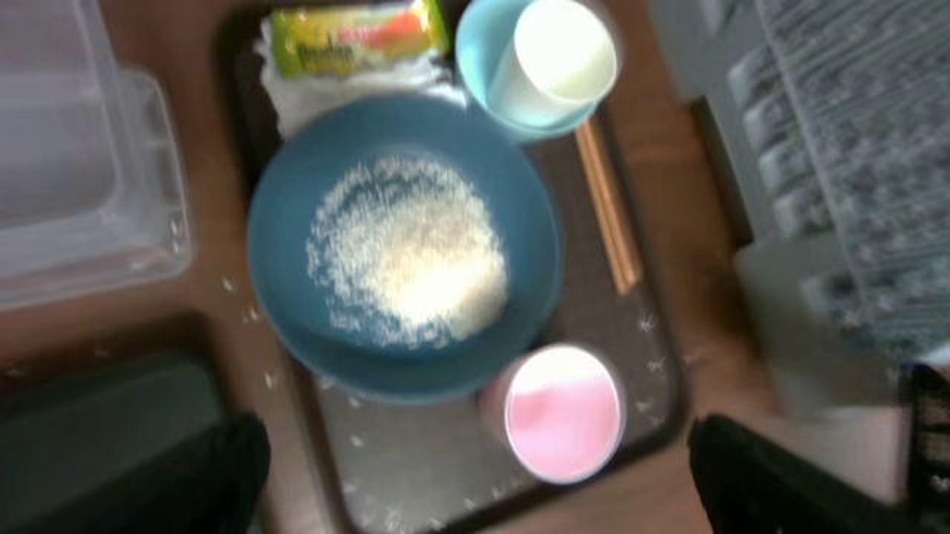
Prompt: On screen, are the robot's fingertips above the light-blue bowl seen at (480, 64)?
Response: nope

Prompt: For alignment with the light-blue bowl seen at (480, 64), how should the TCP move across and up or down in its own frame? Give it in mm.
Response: right 1 mm, up 50 mm

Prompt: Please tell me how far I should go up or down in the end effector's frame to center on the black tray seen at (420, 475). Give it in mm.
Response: down 206 mm

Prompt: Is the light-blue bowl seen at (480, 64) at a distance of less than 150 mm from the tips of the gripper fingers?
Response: nope

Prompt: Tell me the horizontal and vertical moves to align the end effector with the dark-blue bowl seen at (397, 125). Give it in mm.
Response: left 57 mm, up 14 mm

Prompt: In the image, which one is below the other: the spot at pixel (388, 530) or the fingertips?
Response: the spot at pixel (388, 530)

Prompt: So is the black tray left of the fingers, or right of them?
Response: left

